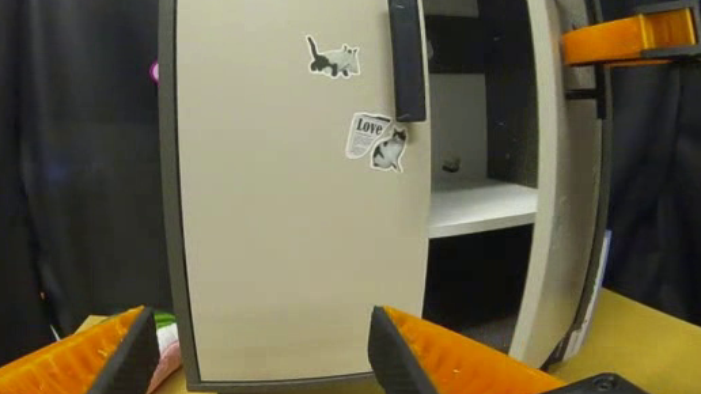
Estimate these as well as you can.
Which is further into the scene, the cat sticker at 333,59 or point 628,224? Use a full sentence.
Measured from the camera, the farther of the cat sticker at 333,59 and point 628,224 is point 628,224.
is the camera less than 40cm away from point 451,162
Yes or no?
no
hey which is further back, point 568,370 or point 364,355
Use a full sentence.
Between point 568,370 and point 364,355, the object deeper in the scene is point 568,370.
